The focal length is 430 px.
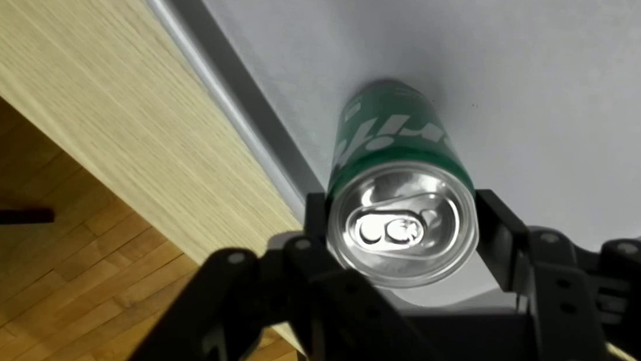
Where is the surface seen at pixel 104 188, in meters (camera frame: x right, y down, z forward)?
(-0.577, 0.022, 1.139)

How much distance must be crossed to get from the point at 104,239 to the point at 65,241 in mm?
121

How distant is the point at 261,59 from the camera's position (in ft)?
0.769

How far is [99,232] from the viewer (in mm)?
1209

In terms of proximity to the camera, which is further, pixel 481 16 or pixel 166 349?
pixel 481 16

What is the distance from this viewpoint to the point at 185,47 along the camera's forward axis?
22.1 cm

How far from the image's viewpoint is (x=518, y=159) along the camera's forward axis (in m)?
0.250

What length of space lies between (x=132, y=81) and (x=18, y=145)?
1.083m

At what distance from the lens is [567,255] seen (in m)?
0.112

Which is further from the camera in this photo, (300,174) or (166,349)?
(300,174)

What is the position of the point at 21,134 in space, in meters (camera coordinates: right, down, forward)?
(-0.758, -0.117, 1.081)

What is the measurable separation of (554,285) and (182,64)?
0.216 meters

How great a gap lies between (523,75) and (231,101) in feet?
0.521

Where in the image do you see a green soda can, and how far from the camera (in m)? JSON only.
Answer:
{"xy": [393, 140], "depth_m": 0.154}

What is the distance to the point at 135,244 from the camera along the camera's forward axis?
1219 millimetres

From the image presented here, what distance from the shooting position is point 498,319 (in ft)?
0.302

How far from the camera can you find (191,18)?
219 millimetres

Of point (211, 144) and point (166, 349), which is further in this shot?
point (211, 144)
